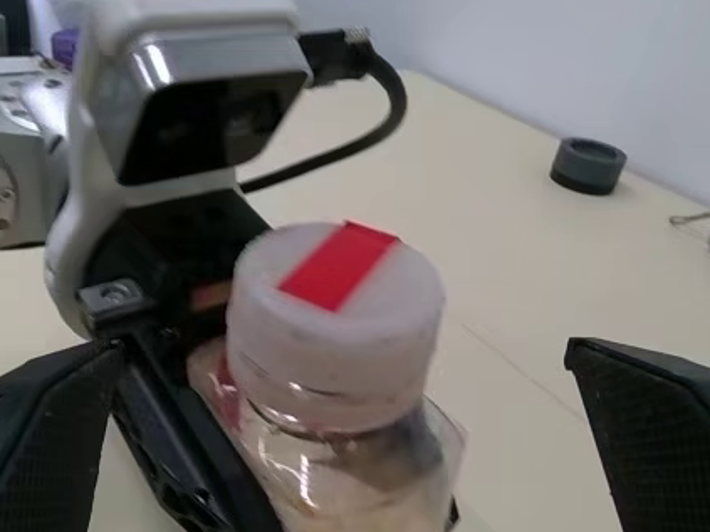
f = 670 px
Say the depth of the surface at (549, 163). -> 29.2 inches
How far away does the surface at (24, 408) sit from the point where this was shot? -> 2.7 inches
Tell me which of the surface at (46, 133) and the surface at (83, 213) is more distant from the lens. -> the surface at (46, 133)
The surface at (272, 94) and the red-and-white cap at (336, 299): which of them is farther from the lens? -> the surface at (272, 94)
